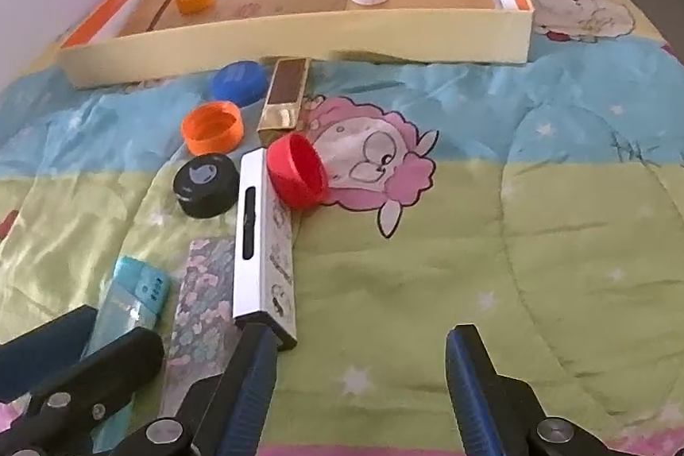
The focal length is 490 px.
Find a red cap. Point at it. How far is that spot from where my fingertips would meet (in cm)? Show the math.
Where the fingertips would meet: pixel (368, 344), depth ≈ 12.9 cm
Red cap: pixel (295, 169), depth ≈ 18.4 cm
Ahead = object depth − fingertip depth = 18.4 − 12.9 = 5.5 cm
Right of the fingertips ≈ -2.7 cm
Down from the fingertips ≈ -5.1 cm
Distance = √(ahead² + right² + down²) = √(5.5² + (-2.7)² + (-5.1)²) = 8.0 cm
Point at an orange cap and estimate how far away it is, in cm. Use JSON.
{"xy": [212, 129], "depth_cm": 23.8}
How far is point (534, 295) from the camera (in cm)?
16.5
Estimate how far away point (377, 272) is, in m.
0.177
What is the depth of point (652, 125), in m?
0.223
